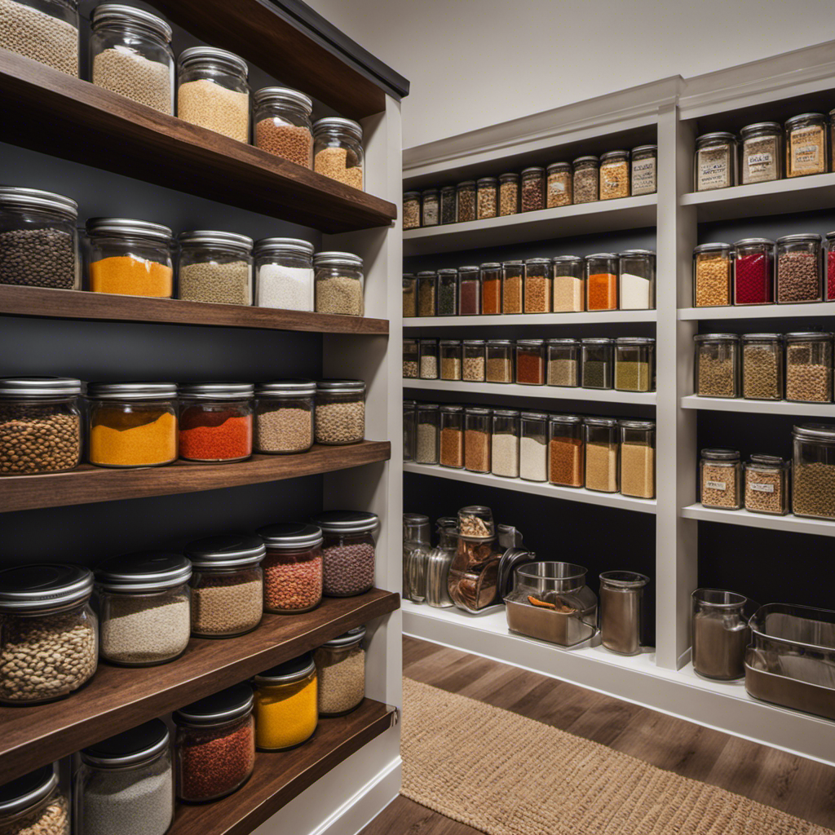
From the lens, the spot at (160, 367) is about 130.4 centimeters away.
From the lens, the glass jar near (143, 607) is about 116.8 centimeters away.
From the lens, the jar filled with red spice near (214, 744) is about 122.0 centimeters away.
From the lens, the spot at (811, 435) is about 160.5 centimeters away.
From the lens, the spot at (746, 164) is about 166.0 centimeters away.
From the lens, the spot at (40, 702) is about 108.0 centimeters away.
